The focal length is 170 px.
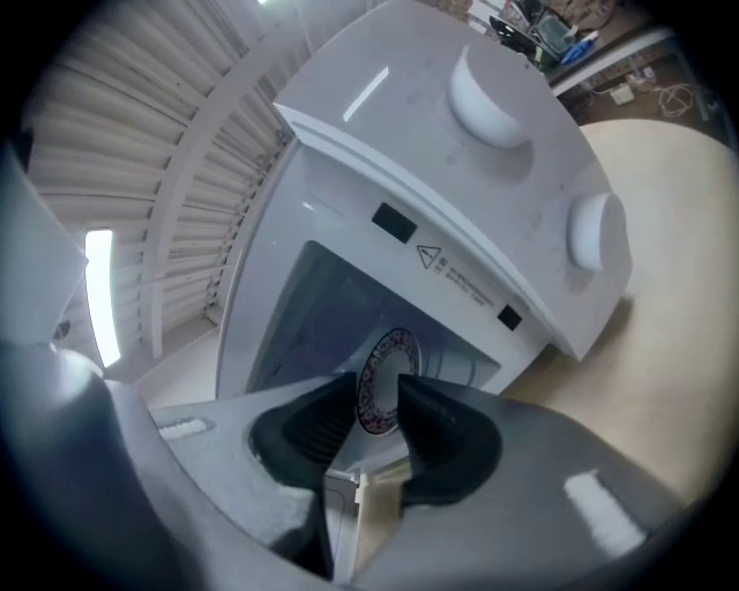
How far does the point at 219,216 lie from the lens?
1834 mm

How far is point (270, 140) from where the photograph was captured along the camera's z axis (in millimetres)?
1767

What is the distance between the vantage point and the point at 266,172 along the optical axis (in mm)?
2140

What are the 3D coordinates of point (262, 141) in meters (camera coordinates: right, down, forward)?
(-1.464, -1.973, 1.660)

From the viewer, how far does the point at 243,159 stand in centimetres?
160.2

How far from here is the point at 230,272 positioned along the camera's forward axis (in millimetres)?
2538

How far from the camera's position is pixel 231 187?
1729 mm

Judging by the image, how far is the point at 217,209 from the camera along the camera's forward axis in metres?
1.726

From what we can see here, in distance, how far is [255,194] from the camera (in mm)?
2248

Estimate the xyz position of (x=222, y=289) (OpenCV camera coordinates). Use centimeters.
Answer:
(-274.2, -2.7, 260.0)

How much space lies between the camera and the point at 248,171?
182.1 cm
